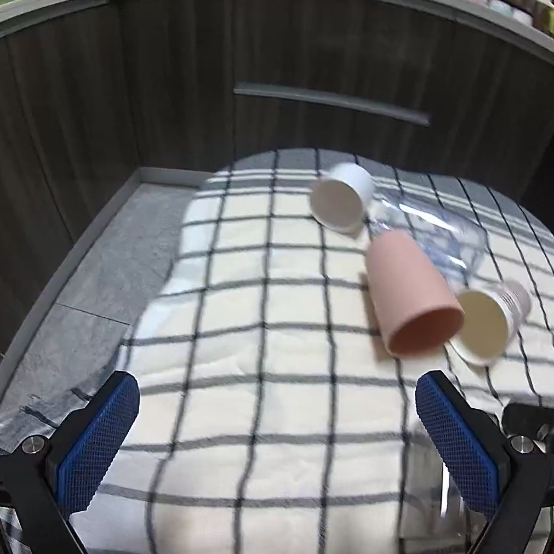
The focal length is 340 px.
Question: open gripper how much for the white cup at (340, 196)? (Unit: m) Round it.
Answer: Around 0.07 m.

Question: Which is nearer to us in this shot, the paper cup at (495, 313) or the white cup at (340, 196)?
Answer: The paper cup.

